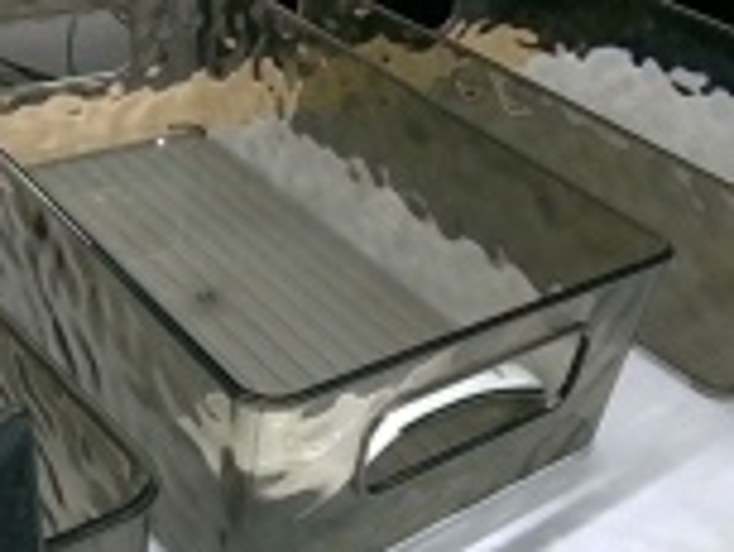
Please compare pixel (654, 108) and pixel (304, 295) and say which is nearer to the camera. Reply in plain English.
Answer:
Closer: pixel (304, 295)
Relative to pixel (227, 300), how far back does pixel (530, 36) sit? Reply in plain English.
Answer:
0.202 metres, approximately.
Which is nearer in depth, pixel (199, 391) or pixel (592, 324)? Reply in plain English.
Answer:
Pixel (199, 391) is closer.
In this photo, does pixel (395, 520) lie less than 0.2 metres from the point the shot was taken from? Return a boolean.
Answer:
False
